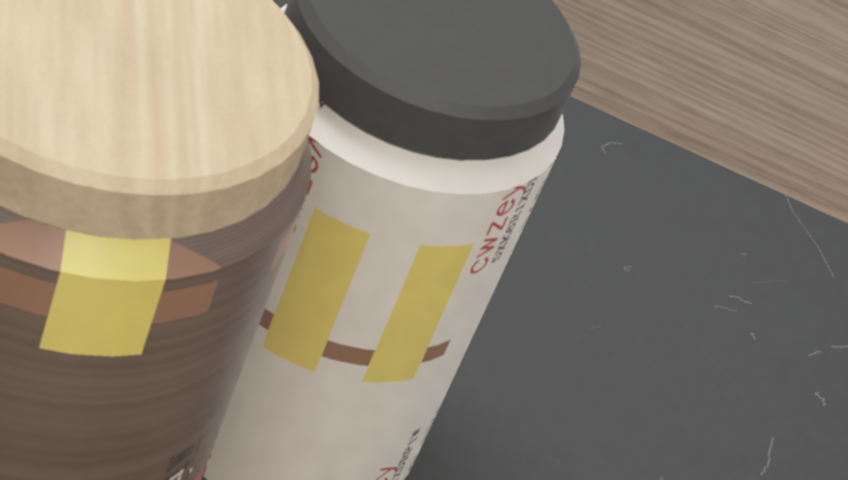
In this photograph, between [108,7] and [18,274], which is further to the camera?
[108,7]

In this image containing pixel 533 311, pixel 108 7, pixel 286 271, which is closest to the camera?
pixel 108 7

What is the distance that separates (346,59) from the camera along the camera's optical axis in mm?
431

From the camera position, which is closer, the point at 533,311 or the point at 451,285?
the point at 451,285

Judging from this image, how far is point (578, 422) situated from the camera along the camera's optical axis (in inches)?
22.48

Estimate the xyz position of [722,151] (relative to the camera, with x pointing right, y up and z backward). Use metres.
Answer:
(0.247, 0.073, -1.760)

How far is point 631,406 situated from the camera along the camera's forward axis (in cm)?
58.2

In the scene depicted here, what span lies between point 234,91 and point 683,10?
1532 mm

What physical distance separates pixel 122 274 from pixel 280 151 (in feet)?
0.122

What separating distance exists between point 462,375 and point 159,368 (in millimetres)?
173

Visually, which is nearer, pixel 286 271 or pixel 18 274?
pixel 18 274

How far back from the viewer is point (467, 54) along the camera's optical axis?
1.454 feet

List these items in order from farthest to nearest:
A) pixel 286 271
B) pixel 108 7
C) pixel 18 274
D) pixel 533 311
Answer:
pixel 533 311, pixel 286 271, pixel 108 7, pixel 18 274

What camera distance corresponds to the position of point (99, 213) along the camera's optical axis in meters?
0.379

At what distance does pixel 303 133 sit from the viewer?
15.87 inches

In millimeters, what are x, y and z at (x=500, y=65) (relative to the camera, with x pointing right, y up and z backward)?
(16, 36, -444)

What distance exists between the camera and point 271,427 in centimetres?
48.7

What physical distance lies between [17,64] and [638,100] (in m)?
1.412

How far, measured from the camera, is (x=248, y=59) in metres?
0.412

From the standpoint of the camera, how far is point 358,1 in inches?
17.52

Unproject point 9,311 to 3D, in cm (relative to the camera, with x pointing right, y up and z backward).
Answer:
(-7.6, -1.3, -39.0)

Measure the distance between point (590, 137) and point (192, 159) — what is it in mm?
298

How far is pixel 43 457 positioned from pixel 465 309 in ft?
0.346
